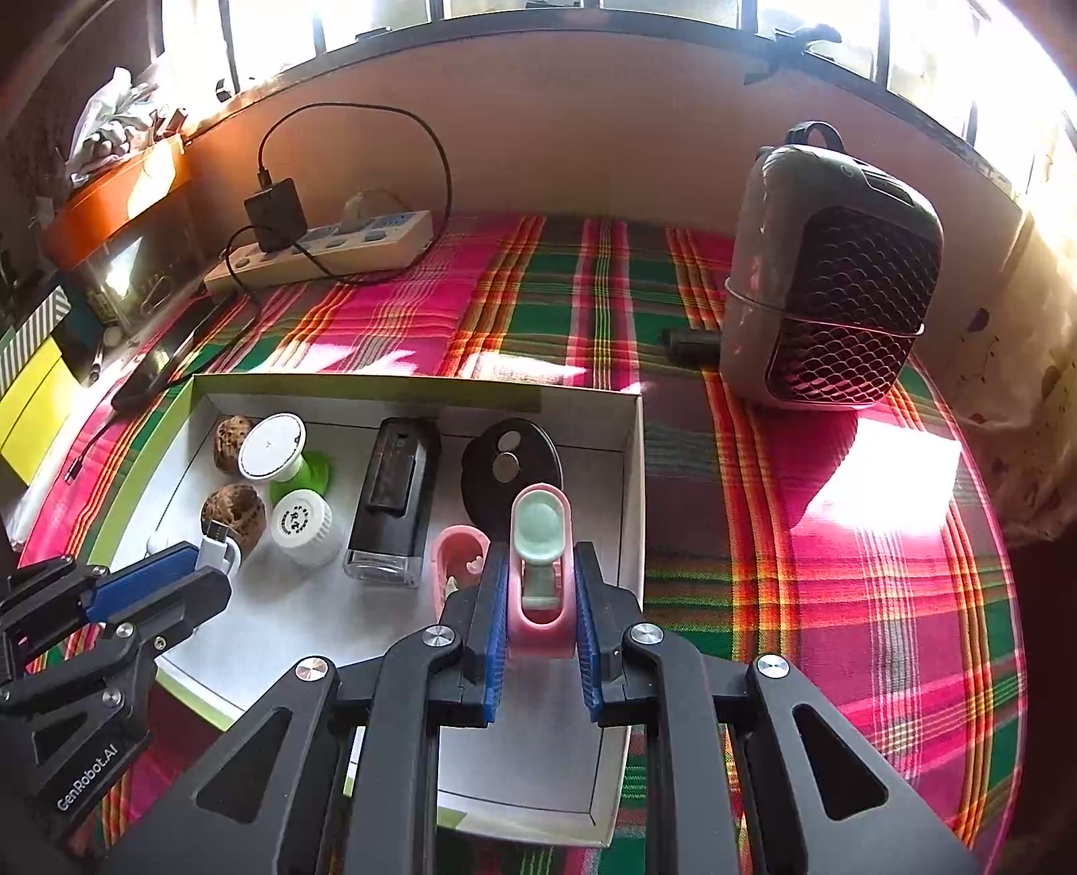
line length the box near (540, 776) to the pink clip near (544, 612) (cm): 6.0
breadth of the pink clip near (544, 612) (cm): 1.7
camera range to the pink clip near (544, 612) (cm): 10.2
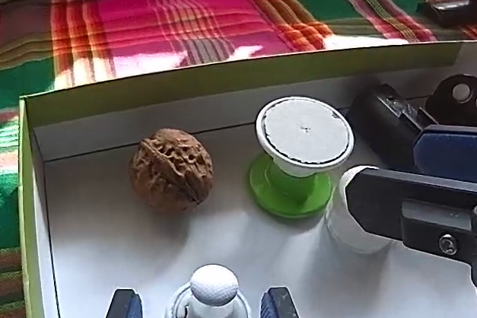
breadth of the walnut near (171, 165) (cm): 2.8
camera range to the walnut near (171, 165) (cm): 15.5
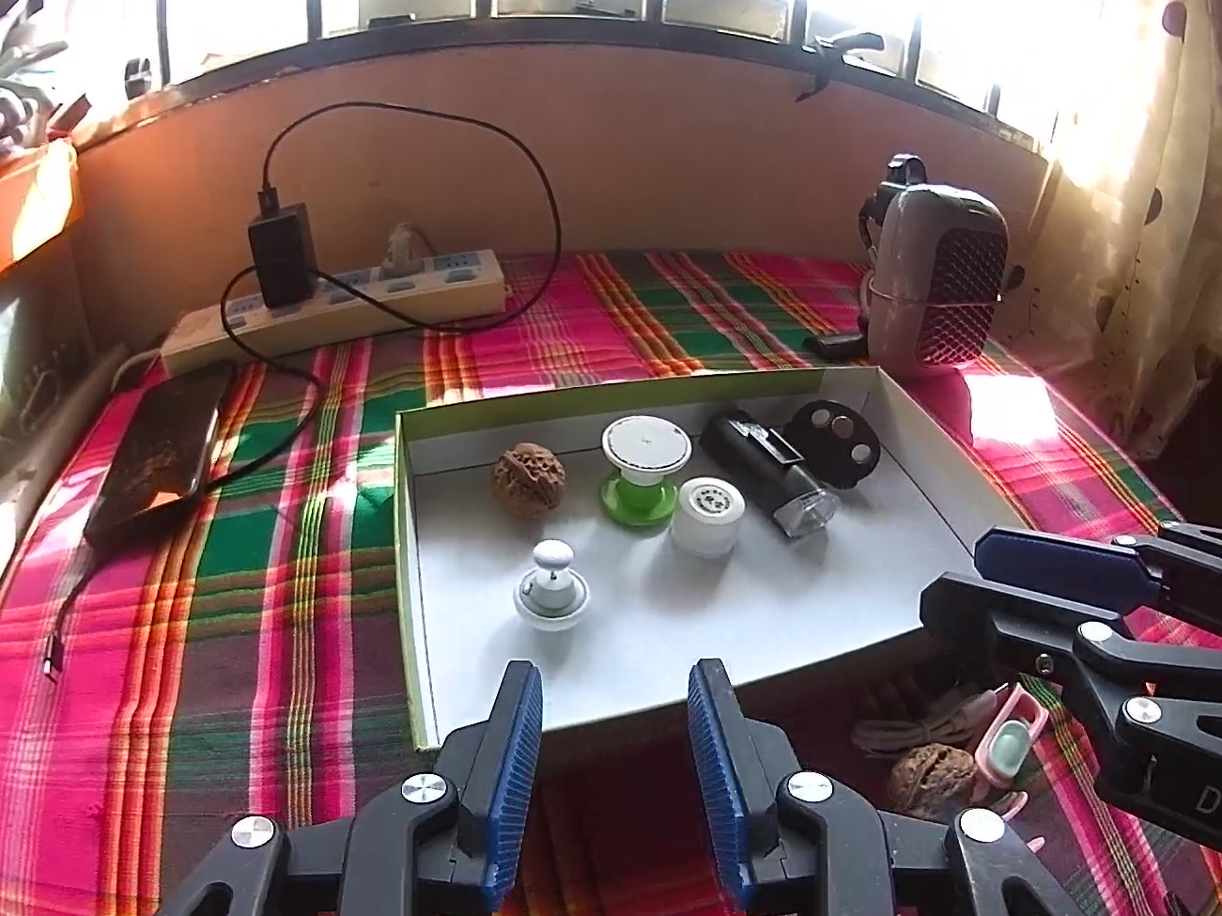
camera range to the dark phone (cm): 23.1
